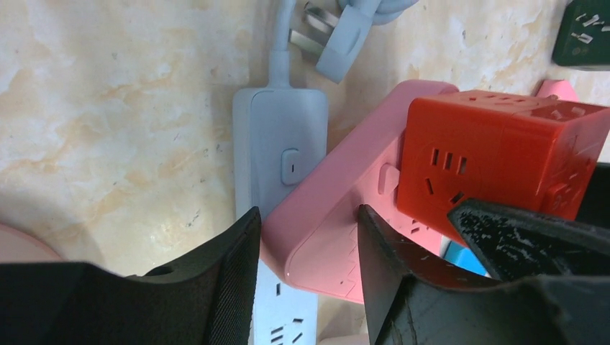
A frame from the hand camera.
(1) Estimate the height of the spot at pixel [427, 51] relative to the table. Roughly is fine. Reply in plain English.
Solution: Measured up from the table, the spot at pixel [427, 51] is at 0 millimetres.
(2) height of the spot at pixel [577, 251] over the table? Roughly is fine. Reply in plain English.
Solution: Relative to the table, the height of the spot at pixel [577, 251] is 132 millimetres.
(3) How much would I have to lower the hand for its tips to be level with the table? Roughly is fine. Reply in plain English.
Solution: The tool tip's height over the table is 46 millimetres.
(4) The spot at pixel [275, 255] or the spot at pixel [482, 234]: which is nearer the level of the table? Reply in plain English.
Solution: Of the spot at pixel [275, 255] and the spot at pixel [482, 234], the spot at pixel [275, 255] is lower.
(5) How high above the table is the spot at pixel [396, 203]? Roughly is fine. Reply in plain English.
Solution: The spot at pixel [396, 203] is 57 millimetres above the table.
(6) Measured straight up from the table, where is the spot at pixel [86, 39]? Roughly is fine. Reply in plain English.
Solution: Measured up from the table, the spot at pixel [86, 39] is at 0 millimetres.
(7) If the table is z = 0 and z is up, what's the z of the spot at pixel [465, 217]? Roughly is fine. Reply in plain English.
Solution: Relative to the table, the height of the spot at pixel [465, 217] is 98 millimetres.
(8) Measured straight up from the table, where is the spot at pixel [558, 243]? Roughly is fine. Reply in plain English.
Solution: The spot at pixel [558, 243] is 127 millimetres above the table.
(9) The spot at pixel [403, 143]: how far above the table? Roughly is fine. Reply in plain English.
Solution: The spot at pixel [403, 143] is 56 millimetres above the table.
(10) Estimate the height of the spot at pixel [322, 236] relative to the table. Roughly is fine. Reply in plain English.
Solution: Relative to the table, the height of the spot at pixel [322, 236] is 61 millimetres.
